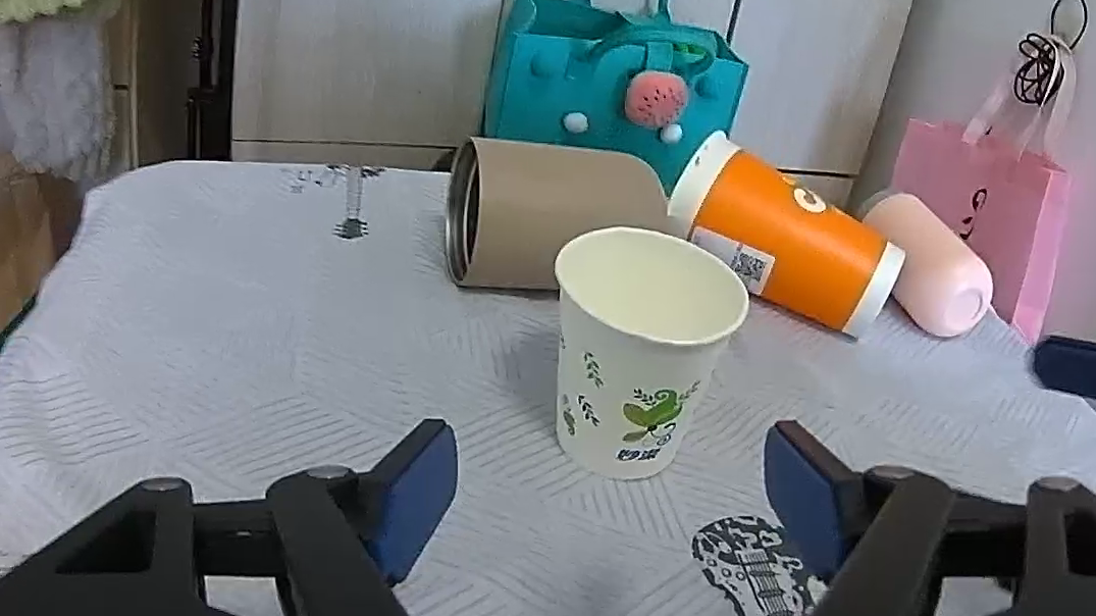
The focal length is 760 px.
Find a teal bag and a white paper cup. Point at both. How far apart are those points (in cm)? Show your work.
Teal bag: pixel (568, 62), depth ≈ 84.0 cm
White paper cup: pixel (658, 366), depth ≈ 25.6 cm
Gap across the image ≈ 26.4 cm
Depth gap = 84.0 - 25.6 = 58.4 cm
Distance = sqrt(gap across the image^2 + depth gap^2) = sqrt(26.4^2 + 58.4^2) = 64.1 cm
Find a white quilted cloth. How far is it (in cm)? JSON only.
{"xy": [233, 329], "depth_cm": 31.6}
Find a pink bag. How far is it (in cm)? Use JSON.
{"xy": [1003, 196], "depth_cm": 94.5}
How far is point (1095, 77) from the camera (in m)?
0.869
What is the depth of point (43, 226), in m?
0.845
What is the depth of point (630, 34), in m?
0.895
